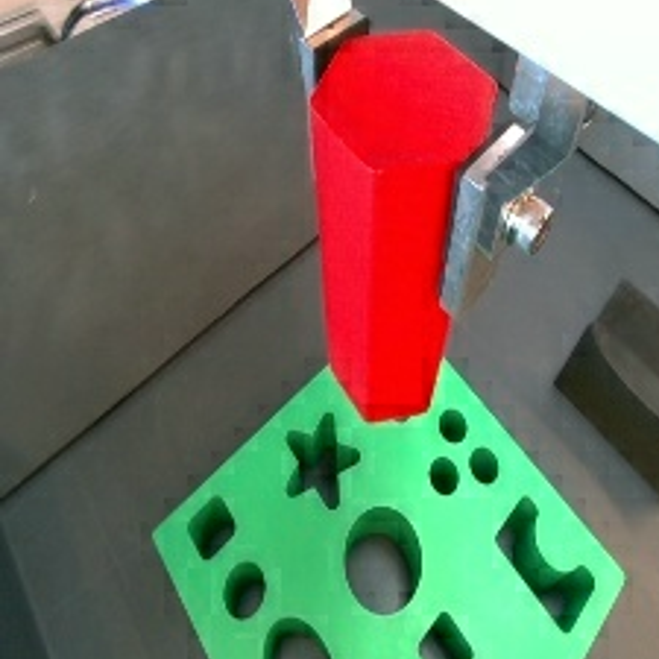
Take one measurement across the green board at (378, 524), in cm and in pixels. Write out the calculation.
True size ~ 29.3 cm
Edge pixels: (162, 524), (581, 524)
Size in the image = 581 - 162 = 419 px
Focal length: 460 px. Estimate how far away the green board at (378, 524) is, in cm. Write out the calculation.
Distance from the camera = focal length * true size / size in the image = 460 * 29.3 / 419 = 32.2 cm
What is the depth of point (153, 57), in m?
0.385
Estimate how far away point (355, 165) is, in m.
0.115
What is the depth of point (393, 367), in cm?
16.4
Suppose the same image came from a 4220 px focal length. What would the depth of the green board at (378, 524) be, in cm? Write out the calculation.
Distance from the camera = focal length * true size / size in the image = 4220 * 29.3 / 419 = 295.1 cm
